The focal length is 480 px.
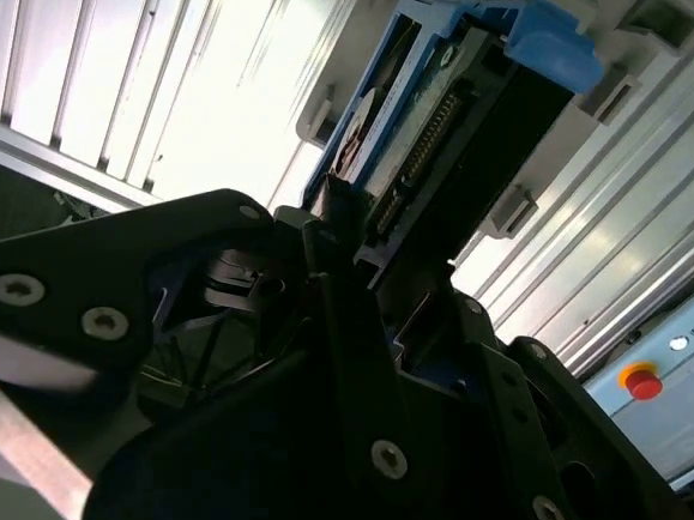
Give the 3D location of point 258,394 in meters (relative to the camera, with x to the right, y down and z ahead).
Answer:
(-0.014, 0.021, 0.073)

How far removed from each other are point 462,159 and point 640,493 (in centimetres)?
7.5

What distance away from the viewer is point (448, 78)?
0.114 metres

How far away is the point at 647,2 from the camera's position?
31.2 cm

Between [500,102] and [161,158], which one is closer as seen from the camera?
[500,102]

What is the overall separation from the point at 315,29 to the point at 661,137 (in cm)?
28.8

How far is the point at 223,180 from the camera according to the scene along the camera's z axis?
0.410 metres

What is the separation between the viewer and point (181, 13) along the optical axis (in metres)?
0.339

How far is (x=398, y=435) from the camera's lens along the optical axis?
0.230 feet

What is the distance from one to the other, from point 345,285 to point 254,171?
0.327 meters

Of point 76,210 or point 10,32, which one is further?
point 76,210

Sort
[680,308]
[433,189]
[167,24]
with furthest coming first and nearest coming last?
[680,308]
[167,24]
[433,189]

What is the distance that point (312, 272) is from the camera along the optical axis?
0.333 feet

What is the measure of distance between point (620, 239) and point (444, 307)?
38.5 centimetres

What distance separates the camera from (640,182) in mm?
404

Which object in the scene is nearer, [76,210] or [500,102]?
[500,102]

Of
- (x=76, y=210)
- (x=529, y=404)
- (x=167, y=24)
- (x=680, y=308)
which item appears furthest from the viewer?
(x=76, y=210)

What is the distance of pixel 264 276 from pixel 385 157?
59 millimetres

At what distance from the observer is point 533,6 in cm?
9.8

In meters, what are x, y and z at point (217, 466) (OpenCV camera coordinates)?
(-0.017, 0.027, 0.061)

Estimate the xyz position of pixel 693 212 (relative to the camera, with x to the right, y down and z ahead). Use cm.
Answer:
(30.6, -4.2, 41.8)

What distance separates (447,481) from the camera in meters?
0.073

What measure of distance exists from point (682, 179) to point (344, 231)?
1.309 ft
